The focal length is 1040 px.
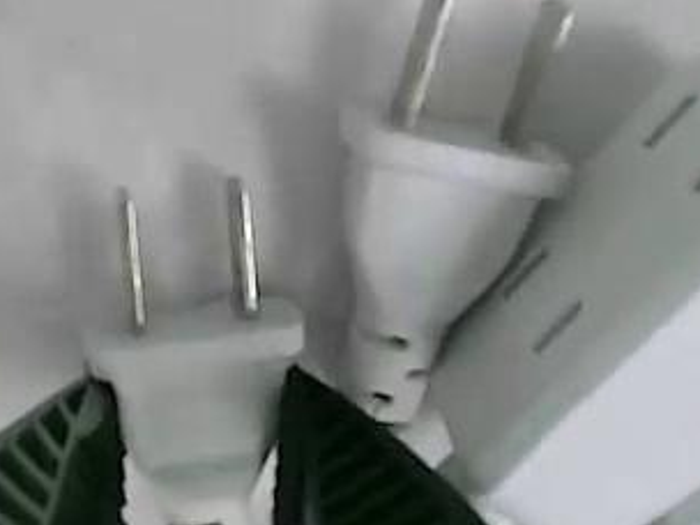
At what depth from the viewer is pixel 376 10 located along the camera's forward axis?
0.119 metres

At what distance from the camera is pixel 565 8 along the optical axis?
12.0 centimetres

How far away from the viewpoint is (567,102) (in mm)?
126

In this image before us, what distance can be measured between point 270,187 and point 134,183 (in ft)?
0.053

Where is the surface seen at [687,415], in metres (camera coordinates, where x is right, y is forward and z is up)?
(0.032, 0.110, -0.015)

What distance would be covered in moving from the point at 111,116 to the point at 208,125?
0.011 meters

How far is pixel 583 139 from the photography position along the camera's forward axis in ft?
0.420

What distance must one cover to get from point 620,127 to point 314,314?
4.2 cm

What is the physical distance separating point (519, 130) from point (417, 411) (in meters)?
0.036

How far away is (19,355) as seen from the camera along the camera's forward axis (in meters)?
0.124

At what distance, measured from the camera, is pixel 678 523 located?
118 millimetres

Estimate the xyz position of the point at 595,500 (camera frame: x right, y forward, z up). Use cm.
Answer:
(2.4, 11.3, -2.4)

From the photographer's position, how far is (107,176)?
120 millimetres

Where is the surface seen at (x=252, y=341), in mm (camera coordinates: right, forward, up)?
(-12, 124, -9)

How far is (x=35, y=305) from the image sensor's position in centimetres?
12.4

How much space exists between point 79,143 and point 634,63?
6.5 centimetres

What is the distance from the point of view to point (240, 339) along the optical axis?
123 mm
